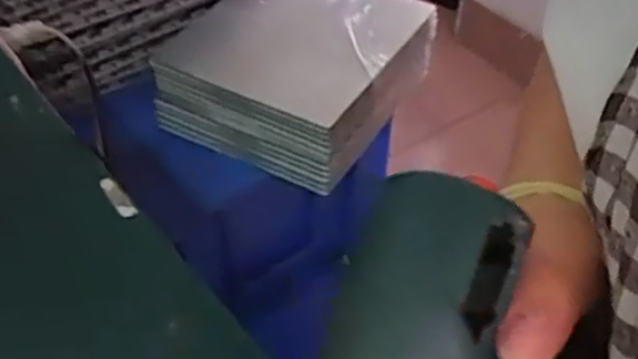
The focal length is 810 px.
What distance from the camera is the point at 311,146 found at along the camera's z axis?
0.80 metres

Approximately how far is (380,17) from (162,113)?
0.26 m

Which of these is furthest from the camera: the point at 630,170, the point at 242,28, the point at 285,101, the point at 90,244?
the point at 242,28

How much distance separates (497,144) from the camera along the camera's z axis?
1819 mm

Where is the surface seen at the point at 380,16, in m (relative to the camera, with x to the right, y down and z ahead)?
(0.067, -0.179, 0.887)

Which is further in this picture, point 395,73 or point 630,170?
point 395,73

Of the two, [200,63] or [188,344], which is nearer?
[188,344]

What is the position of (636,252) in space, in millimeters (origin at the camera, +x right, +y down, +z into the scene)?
(84, 19, 213)

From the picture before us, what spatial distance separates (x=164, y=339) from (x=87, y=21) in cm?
63.3

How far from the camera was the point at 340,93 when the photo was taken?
0.81 meters

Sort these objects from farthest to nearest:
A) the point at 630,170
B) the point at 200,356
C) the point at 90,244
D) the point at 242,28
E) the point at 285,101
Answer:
1. the point at 242,28
2. the point at 285,101
3. the point at 90,244
4. the point at 200,356
5. the point at 630,170

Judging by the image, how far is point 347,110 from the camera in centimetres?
79.2

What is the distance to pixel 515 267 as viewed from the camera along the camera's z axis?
0.21m

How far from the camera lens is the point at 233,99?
0.82m

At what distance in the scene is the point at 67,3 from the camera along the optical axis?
33.09 inches

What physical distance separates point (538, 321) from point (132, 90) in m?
0.78

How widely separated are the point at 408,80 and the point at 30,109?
564mm

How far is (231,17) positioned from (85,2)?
0.15 m

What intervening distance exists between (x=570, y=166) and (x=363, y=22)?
0.53m

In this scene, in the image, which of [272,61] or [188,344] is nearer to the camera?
[188,344]

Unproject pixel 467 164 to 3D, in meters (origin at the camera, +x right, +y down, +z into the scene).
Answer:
(0.329, -0.033, 1.786)

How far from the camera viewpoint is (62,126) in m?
0.40

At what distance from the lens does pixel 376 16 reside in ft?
2.91
